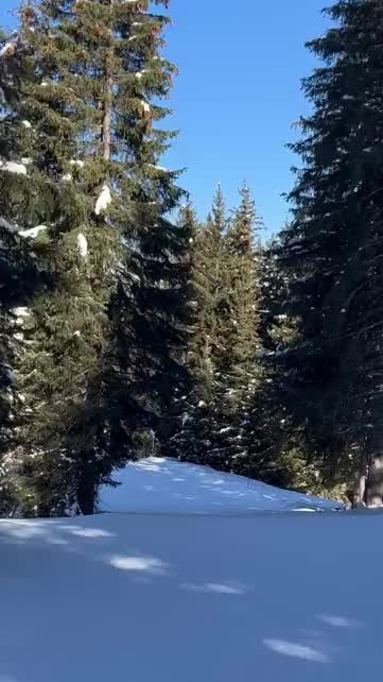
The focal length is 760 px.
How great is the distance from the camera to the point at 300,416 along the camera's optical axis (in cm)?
1740

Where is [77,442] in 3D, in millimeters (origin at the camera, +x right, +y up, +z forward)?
(-2292, -2063, 15309)

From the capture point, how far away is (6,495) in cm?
1768

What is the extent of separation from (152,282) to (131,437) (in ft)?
11.7

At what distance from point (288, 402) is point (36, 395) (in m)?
5.71

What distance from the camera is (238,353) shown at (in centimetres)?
3432

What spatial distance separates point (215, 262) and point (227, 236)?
865cm

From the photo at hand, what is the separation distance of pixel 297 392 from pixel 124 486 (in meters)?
9.23

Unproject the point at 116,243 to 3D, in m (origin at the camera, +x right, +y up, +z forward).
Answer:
(-1.56, 2.00, 15.78)

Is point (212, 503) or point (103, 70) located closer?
point (103, 70)

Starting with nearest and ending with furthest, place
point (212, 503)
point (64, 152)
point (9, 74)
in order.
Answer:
point (9, 74) < point (64, 152) < point (212, 503)

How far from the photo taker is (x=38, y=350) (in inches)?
655

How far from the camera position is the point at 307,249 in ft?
58.8

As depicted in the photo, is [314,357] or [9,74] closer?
[9,74]

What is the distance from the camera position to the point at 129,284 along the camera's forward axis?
54.1ft

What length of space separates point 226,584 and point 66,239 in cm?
897

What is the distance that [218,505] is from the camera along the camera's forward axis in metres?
22.8

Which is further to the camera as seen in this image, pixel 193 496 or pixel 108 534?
pixel 193 496

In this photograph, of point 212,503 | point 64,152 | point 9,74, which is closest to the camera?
point 9,74

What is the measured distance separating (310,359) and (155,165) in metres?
5.60

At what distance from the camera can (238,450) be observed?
107ft

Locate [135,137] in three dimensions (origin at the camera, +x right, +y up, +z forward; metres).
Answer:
(-1.23, 4.45, 16.74)

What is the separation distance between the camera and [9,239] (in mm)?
8618
